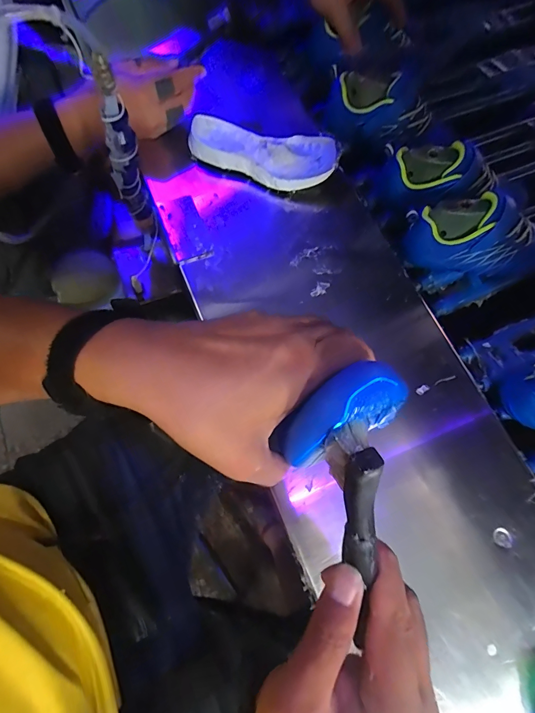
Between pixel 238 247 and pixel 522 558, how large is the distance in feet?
1.370

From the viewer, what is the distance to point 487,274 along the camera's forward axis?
1.474 feet

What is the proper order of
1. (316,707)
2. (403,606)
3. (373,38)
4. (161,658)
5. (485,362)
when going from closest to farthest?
(316,707) < (403,606) < (161,658) < (485,362) < (373,38)

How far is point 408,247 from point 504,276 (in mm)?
122

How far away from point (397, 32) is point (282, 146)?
0.832 feet

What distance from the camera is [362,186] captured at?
513 mm

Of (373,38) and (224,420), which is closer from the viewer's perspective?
(224,420)

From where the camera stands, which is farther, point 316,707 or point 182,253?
point 182,253

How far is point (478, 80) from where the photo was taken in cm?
58.3

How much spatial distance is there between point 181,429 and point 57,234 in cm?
41.9

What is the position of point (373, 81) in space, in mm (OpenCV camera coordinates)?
(134, -347, 467)

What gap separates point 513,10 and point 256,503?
1.114 metres

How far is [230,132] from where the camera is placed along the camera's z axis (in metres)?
0.469

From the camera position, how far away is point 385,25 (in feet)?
1.632

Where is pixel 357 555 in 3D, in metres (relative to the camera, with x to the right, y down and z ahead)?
(0.046, 0.100, 0.187)

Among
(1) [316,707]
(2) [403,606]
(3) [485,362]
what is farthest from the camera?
(3) [485,362]

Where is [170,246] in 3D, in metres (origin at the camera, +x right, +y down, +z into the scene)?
(-0.111, -0.126, 0.423)

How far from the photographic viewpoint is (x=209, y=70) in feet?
1.836

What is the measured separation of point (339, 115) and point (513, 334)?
1.221 feet

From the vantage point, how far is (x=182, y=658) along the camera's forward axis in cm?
37.6

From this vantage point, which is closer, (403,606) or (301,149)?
(403,606)

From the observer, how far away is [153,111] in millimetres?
431

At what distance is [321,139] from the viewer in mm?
445
